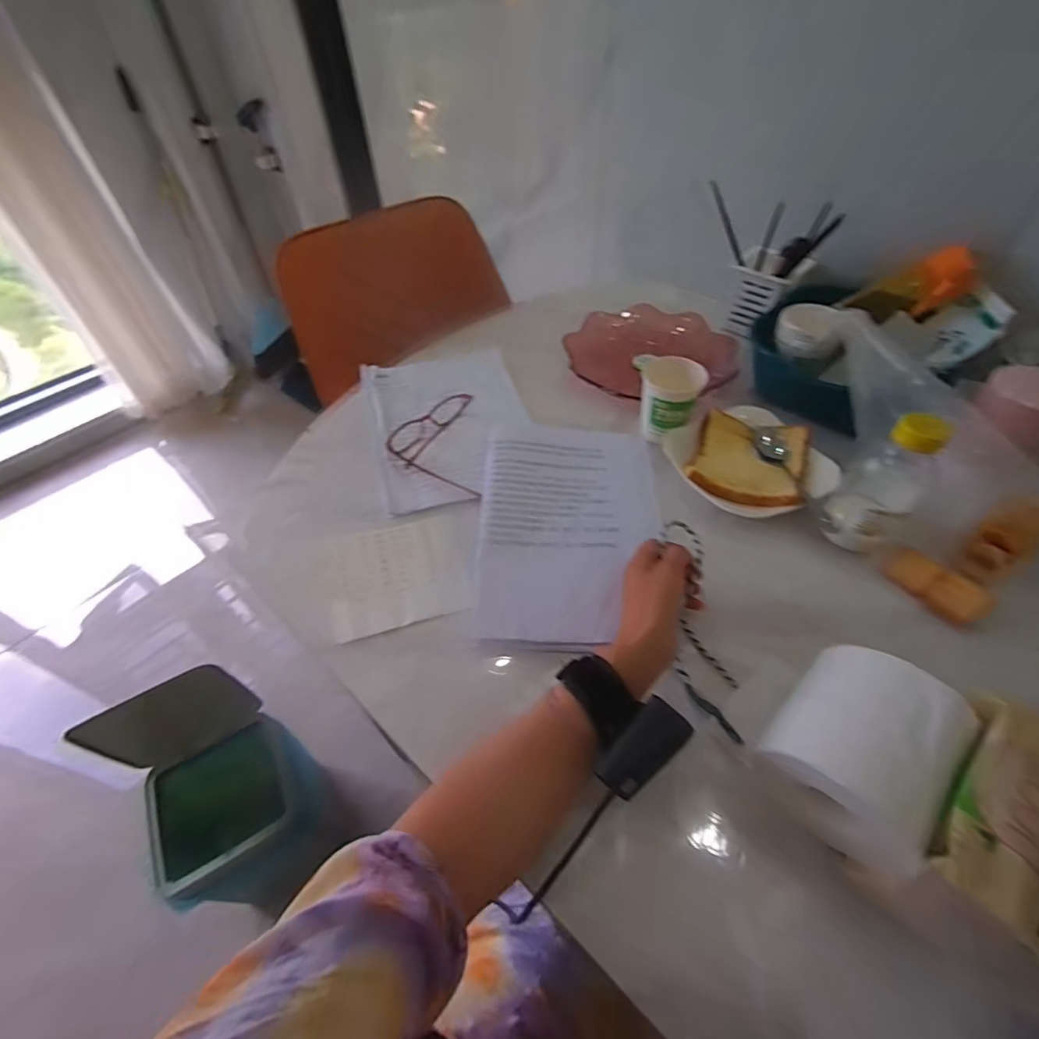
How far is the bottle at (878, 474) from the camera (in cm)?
46.6
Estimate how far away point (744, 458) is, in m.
0.566
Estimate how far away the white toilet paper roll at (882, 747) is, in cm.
34.7
